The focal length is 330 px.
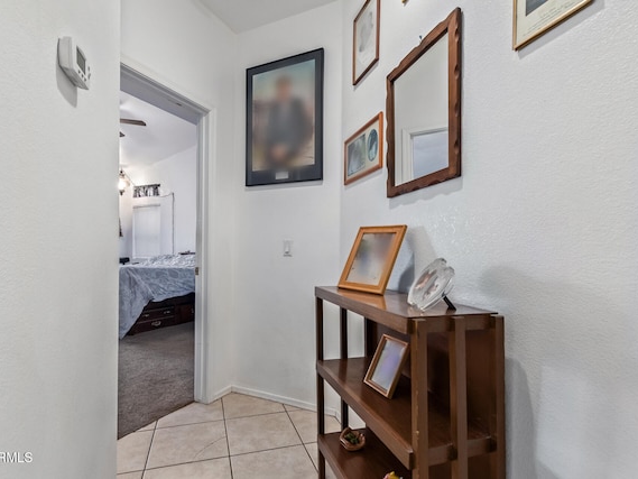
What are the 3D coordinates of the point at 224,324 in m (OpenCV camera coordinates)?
(-0.69, 0.62, 2.42)

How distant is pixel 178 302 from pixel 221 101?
3022mm

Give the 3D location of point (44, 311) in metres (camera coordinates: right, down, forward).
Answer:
(-0.67, 0.17, 0.79)

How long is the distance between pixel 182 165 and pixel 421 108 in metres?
5.70

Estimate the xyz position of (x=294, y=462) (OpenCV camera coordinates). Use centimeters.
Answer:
(-13, 112, 166)

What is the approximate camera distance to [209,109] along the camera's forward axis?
89.9 inches

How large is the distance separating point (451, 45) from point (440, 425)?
1086 millimetres

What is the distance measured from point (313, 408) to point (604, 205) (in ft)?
6.69

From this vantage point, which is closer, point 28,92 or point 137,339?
point 28,92

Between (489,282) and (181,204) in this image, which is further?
(181,204)

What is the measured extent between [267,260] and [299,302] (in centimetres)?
38

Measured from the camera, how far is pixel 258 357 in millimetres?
2403

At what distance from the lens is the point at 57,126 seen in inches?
34.0

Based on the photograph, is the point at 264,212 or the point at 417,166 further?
the point at 264,212

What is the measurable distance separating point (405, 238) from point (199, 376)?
1.81 metres

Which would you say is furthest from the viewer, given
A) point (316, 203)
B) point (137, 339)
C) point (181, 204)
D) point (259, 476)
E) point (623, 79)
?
point (181, 204)

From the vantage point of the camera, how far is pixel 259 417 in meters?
2.10

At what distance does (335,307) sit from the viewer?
2112mm

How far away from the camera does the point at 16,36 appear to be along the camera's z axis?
0.68 m

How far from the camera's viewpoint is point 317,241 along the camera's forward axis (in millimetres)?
2227

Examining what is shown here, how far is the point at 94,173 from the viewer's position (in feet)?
3.68

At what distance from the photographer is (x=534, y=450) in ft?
2.49

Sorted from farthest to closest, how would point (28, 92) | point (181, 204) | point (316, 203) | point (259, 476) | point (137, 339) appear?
point (181, 204), point (137, 339), point (316, 203), point (259, 476), point (28, 92)
